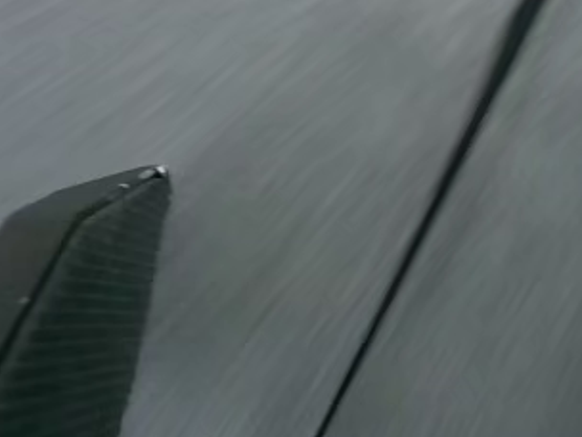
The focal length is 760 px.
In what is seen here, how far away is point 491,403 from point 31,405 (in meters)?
0.052

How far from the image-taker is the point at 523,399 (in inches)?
3.58

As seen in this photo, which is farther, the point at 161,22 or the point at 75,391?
the point at 161,22

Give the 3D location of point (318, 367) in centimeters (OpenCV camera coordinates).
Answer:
(0.4, 1.8, 9.5)

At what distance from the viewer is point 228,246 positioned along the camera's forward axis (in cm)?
10.2

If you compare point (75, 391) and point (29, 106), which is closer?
point (75, 391)

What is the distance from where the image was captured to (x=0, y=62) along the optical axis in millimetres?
116

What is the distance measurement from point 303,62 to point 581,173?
4.4cm

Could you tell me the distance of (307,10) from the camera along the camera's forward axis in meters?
0.118

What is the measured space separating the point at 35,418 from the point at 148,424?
1.08 inches

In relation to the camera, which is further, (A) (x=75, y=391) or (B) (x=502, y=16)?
(B) (x=502, y=16)

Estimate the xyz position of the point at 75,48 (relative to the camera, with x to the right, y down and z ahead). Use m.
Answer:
(-0.033, -0.026, 0.117)

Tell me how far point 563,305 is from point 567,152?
0.023 metres

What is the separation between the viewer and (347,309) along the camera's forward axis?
9.8 centimetres

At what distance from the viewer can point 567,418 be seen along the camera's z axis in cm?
8.9

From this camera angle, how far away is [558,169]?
4.08 inches

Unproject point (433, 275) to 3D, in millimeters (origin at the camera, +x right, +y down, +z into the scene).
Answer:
(19, 7, 99)

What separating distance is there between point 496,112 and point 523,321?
3.2cm

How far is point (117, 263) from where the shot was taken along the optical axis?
0.275 feet

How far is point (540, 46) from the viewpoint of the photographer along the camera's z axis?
0.374ft

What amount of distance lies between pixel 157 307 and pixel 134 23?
0.046 meters
